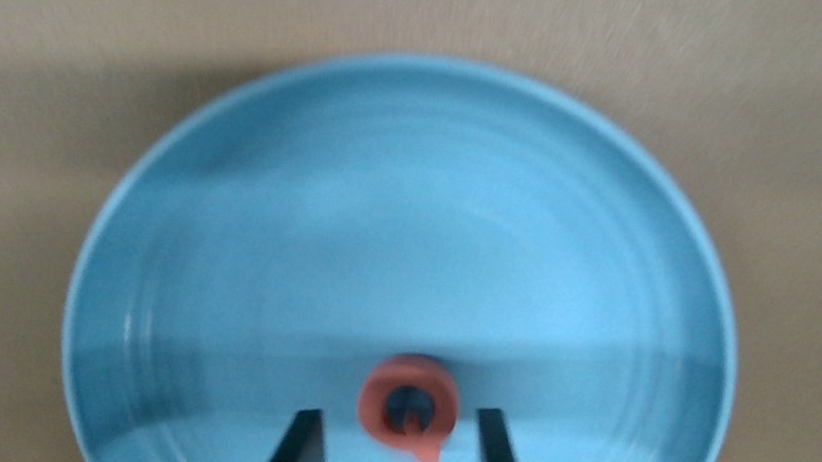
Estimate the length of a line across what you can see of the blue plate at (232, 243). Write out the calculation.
Physical size ≈ 18.9 cm
Edges: (65, 315), (732, 315)
Size in the image = 732 − 65 = 667 px
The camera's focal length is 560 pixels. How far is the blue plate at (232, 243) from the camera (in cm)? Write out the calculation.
Distance = focal length × physical size / size in the image = 560 × 18.9 / 667 = 15.9 cm
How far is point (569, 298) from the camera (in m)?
0.176
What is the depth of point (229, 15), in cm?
16.0
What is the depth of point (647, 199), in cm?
15.5
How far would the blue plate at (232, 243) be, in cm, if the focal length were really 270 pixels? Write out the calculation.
Distance = focal length × physical size / size in the image = 270 × 18.9 / 667 = 7.7 cm
